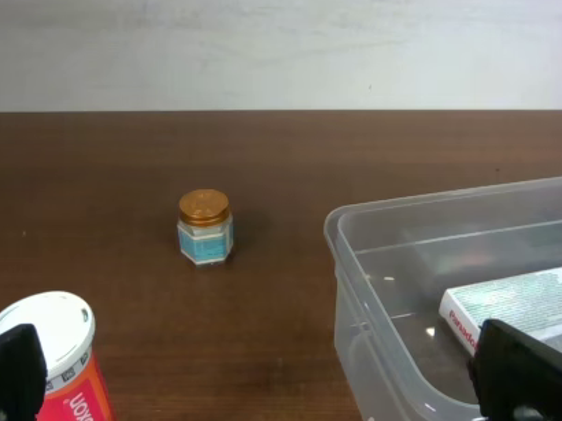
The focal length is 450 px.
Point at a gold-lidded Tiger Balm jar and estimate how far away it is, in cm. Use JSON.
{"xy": [204, 228], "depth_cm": 34.0}
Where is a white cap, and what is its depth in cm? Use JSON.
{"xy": [56, 310], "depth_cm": 16.3}
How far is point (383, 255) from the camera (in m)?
0.298
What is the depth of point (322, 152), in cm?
51.7
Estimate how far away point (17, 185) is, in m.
0.462
